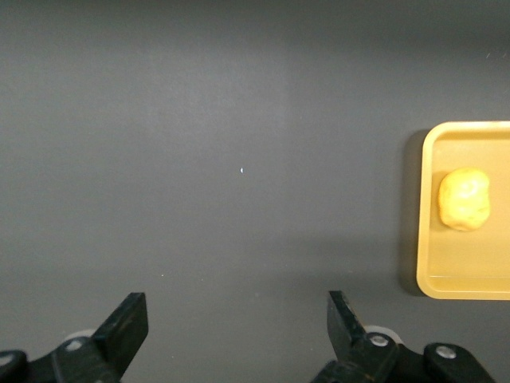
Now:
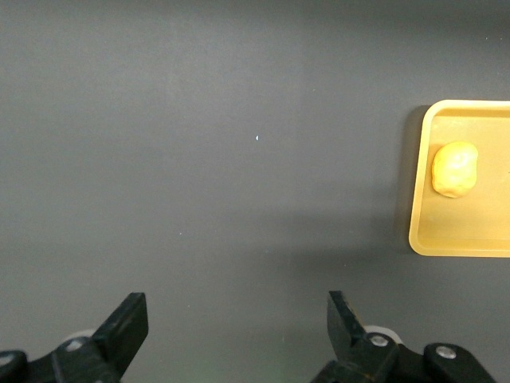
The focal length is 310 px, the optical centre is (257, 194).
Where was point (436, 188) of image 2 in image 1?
[444, 221]
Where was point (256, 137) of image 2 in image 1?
[241, 170]
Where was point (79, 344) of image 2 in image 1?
on the gripper
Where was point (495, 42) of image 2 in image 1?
[498, 60]
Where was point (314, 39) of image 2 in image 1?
[298, 65]
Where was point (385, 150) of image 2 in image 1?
[383, 179]
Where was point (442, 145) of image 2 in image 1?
[447, 172]
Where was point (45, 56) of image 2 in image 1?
[24, 94]
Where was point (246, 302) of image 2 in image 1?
[236, 352]
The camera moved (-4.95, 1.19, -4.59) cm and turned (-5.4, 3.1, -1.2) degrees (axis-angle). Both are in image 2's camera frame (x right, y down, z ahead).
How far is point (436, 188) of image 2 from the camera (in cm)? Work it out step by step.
Same point in image 1: (444, 221)
Lens distortion: small
With the camera's turn undone = (444, 221) rotated by (5.4, -3.1, 1.2) degrees = (421, 195)
Parallax in x = 421 - 436 = -15 px
Pixels from centre = 421 - 257 = 164 px
Depth = (focal length · move right - pixels from centre · move ahead) / parallax = (310 · (-4.95) - 164 · (-4.59)) / (-15) = (-1534.5 - (-752.76)) / (-15) = -781.74 / (-15) = 52.1 cm
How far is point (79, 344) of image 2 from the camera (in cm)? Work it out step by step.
Same point in image 1: it moves with the camera, so can't triangulate
Estimated depth ≈ 10.5 cm
